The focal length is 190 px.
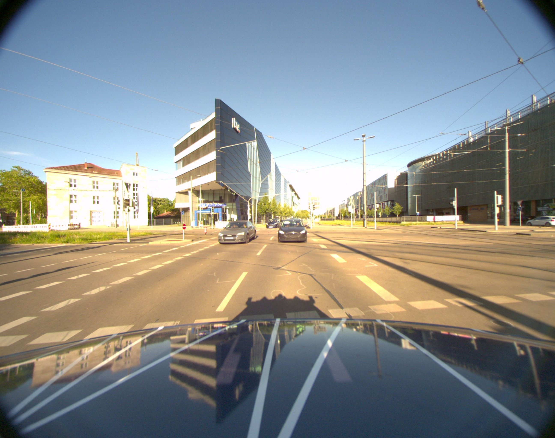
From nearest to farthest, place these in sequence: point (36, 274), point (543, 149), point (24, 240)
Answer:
point (36, 274) < point (24, 240) < point (543, 149)

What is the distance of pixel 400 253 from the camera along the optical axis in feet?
27.9

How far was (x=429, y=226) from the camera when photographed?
90.4 feet

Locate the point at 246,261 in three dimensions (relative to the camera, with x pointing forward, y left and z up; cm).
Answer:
(758, 125, -155)

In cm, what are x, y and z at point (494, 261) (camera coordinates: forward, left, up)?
(678, -752, -141)

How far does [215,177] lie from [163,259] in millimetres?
27865

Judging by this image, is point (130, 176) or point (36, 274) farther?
point (130, 176)

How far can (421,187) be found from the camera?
256 ft

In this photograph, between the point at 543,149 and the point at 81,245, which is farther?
the point at 543,149

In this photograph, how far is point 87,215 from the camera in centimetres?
4449

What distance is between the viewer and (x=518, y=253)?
8.25 m

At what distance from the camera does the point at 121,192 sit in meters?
48.6

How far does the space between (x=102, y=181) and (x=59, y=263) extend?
5103 centimetres

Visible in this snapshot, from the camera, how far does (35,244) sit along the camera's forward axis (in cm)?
1451

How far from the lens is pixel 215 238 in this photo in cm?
1693

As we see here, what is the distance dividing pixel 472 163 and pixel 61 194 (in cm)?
9998

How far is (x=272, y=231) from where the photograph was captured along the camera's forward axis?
2381 centimetres

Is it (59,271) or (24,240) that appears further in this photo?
(24,240)

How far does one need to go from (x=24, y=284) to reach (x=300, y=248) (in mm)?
9813

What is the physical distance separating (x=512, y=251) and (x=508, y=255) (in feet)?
5.04

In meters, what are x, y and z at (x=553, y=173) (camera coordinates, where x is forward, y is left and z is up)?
(35.15, -49.61, 8.52)

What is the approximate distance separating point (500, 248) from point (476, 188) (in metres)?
60.7

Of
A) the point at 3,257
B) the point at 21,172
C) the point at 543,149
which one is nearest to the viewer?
the point at 3,257
